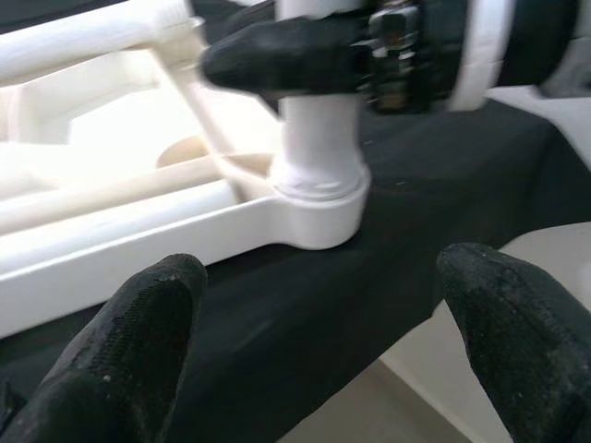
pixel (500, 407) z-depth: 7 cm.
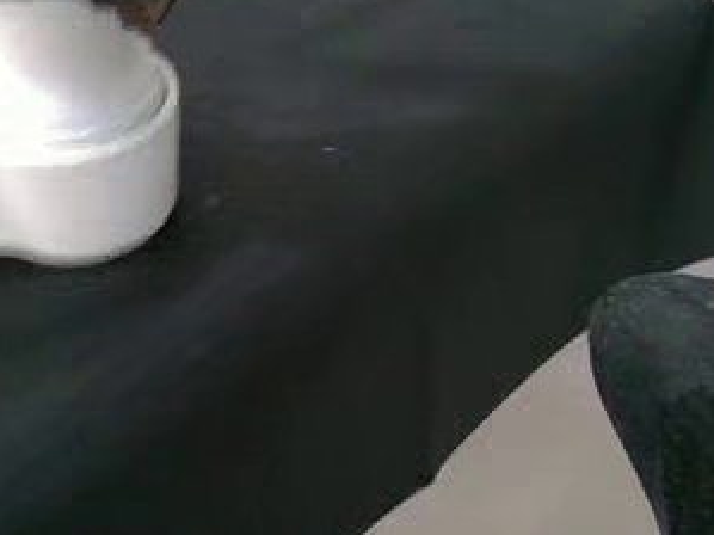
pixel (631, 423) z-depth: 10 cm.
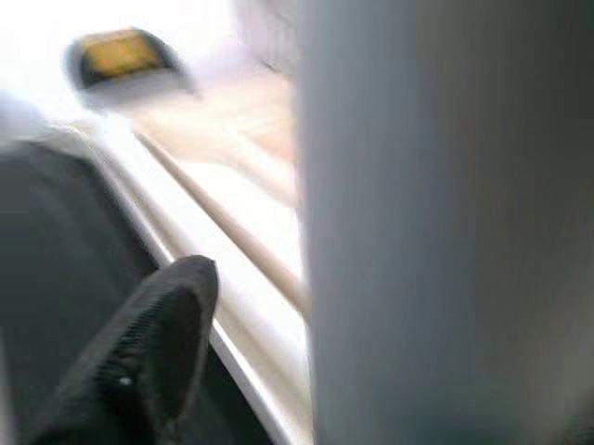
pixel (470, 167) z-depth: 4 cm.
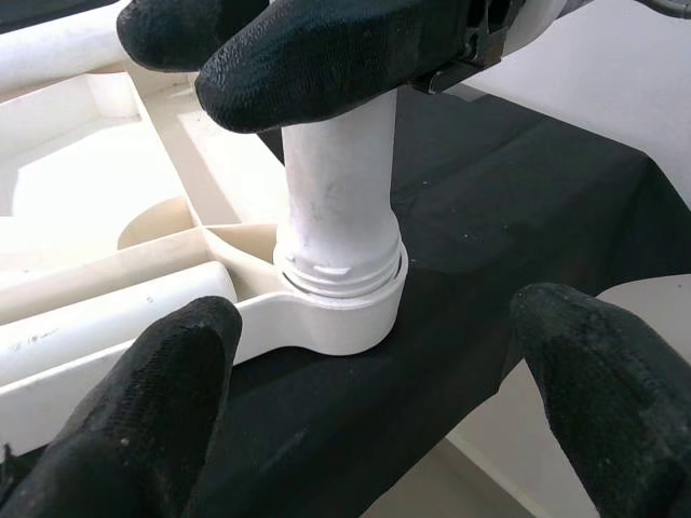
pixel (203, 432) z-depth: 8 cm.
